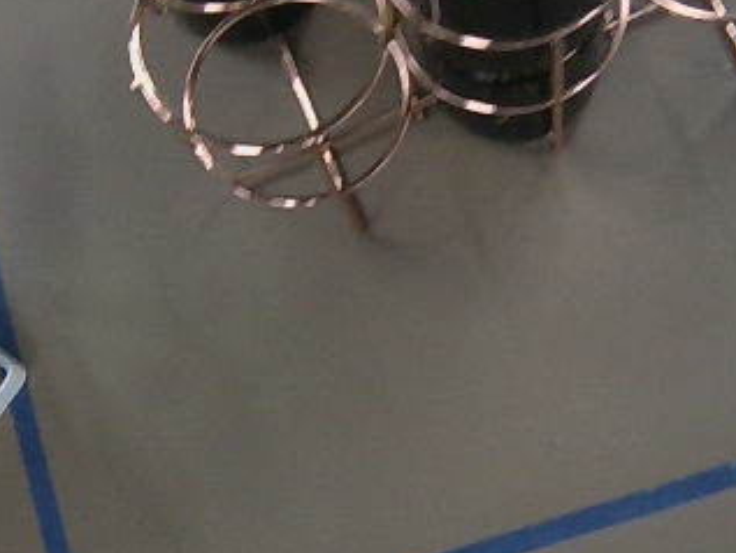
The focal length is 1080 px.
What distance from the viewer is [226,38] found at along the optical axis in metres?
0.476

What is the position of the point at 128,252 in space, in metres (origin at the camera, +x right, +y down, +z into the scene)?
(-0.102, -0.010, 0.464)

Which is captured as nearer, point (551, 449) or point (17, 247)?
point (551, 449)

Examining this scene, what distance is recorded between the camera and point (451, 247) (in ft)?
1.461

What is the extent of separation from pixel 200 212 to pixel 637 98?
19.0cm

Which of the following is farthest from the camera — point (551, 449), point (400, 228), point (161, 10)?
point (161, 10)

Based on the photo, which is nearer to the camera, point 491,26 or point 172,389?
point 491,26

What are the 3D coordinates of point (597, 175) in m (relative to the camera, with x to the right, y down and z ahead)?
(0.095, -0.042, 0.444)

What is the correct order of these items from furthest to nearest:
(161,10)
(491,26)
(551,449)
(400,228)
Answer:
1. (161,10)
2. (400,228)
3. (551,449)
4. (491,26)

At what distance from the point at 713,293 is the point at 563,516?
10.7 centimetres

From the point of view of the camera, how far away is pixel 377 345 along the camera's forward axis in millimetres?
440

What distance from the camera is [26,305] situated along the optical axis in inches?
18.28

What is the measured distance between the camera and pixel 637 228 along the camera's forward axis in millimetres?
436

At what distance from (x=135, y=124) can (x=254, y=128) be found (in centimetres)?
5.3

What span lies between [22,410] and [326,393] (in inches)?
5.08

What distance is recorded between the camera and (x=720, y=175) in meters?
0.437

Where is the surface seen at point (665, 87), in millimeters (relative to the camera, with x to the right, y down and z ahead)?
(123, -79, 449)

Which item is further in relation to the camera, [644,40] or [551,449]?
[644,40]

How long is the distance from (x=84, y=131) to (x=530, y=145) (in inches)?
7.65

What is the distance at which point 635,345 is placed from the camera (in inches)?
16.78

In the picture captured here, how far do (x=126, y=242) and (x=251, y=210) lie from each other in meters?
0.056

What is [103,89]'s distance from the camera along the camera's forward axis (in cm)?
48.3

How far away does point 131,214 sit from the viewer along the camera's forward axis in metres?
0.467
